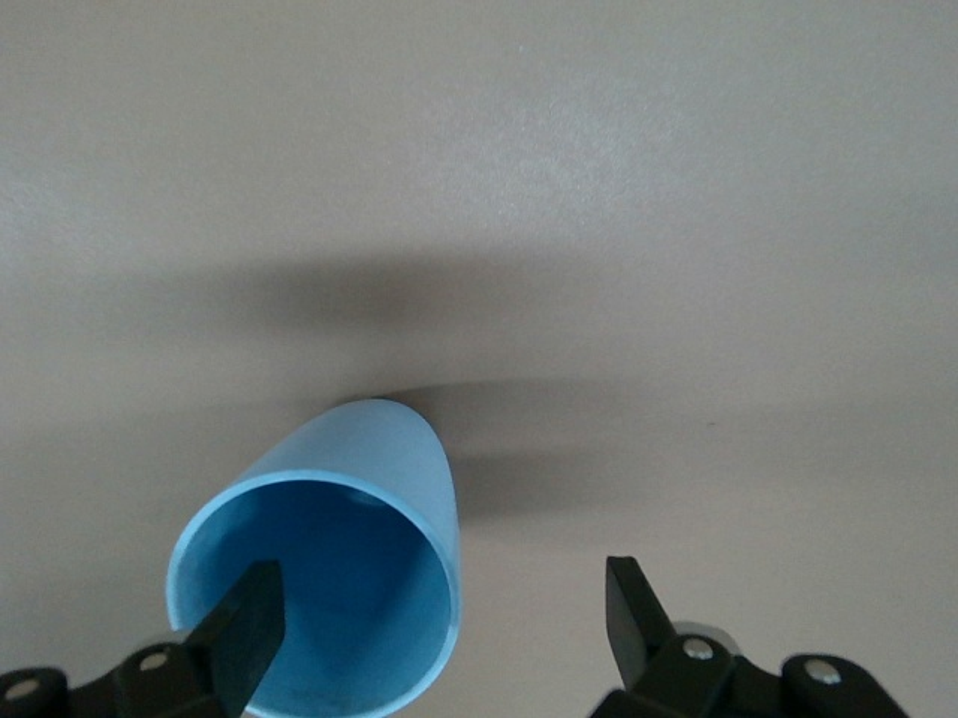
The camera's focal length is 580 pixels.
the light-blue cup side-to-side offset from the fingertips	0.047 meters left
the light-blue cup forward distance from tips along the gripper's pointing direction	0.092 meters
